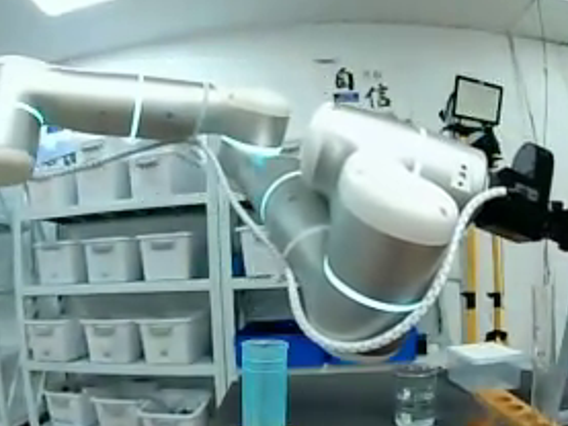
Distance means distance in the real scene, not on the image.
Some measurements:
**Between the spot at [513, 191] and the spot at [310, 394], how far is it?**
0.53 meters

**Verify: the spot at [525, 283] has smaller depth from the camera than the spot at [304, 338].**
no

**Which one is farther, camera-wise: the spot at [310, 394] or the spot at [234, 416]?**
the spot at [310, 394]

**Please estimate how far the spot at [439, 9] lies from the spot at [525, 283].**
1.87 meters

**Am I right that the spot at [513, 191] is closer to the camera than the spot at [439, 9], or not?**
yes

**Determine whether the spot at [523, 248] is positioned at a distance of less than 1.1 meters from the camera.**
no

**Any idea how far the spot at [523, 248] is from the spot at [304, 338]?**
1.61 meters

